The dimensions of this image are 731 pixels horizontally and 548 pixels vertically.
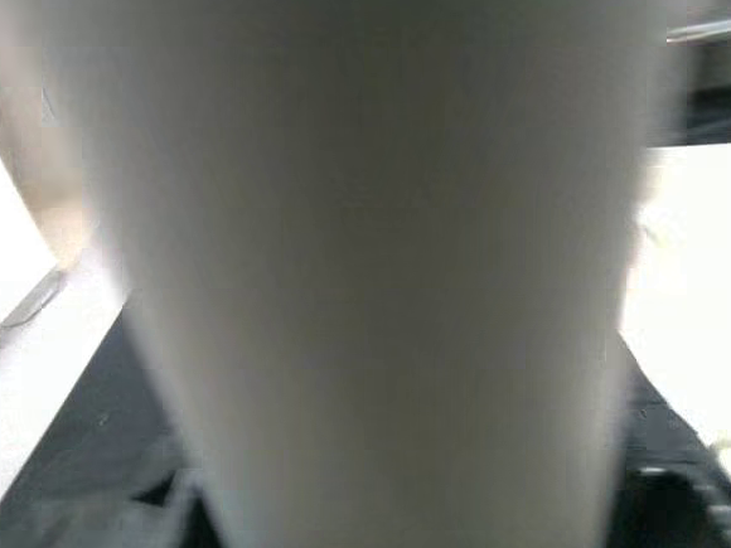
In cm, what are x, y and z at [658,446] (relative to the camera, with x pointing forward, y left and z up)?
(6.0, -3.4, -2.0)

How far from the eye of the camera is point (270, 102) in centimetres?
3.7

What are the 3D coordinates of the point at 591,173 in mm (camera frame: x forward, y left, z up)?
(41, -18, 8)

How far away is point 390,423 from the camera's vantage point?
1.93 inches

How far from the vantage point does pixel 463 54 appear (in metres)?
0.035

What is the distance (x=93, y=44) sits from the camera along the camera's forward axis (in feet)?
0.114

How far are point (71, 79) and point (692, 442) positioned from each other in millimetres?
73

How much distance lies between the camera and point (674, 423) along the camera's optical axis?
2.49 inches

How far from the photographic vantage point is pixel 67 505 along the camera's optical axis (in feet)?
0.207

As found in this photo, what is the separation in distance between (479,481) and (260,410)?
0.024 meters

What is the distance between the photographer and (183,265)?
4.3cm

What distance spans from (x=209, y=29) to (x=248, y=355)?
0.027 metres

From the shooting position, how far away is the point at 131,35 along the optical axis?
0.034 meters

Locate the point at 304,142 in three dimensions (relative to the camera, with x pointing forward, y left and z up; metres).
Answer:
(0.038, 0.005, 0.010)

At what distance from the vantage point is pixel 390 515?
5.7 cm

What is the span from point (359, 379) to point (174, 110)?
0.089 feet
